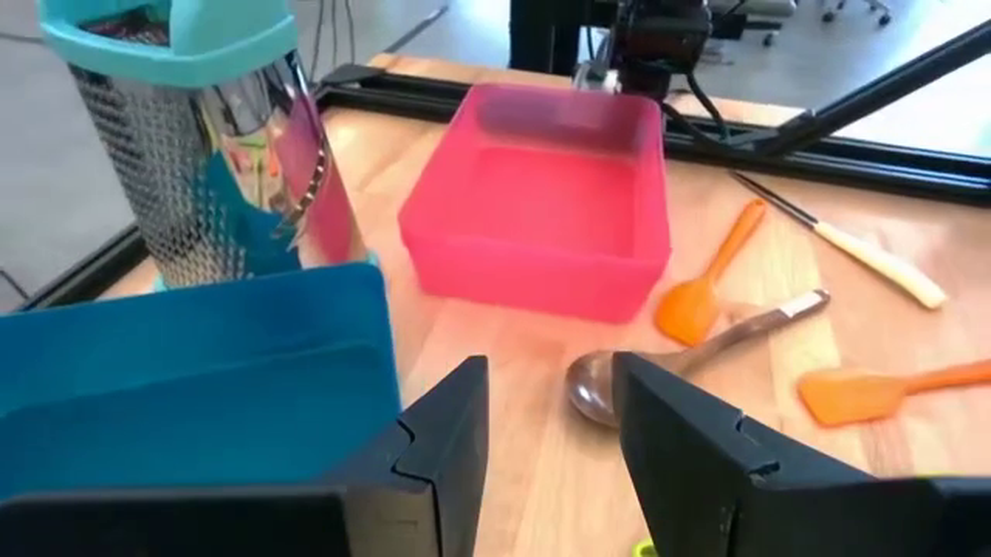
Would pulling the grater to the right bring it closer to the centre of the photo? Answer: yes
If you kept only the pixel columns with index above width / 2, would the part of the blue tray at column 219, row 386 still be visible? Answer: no
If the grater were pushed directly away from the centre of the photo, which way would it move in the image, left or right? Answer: left
